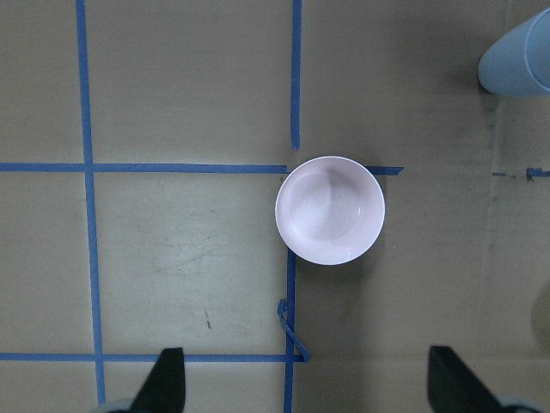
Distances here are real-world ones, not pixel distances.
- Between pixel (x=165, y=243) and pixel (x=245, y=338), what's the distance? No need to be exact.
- Estimated: 16 centimeters.
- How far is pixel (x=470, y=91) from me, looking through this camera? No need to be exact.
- Somewhere near 46 centimeters.
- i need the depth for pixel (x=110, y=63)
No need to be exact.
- The camera is 45 centimeters from pixel (x=110, y=63).
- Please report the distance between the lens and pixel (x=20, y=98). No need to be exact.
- Looks like 45 centimeters.
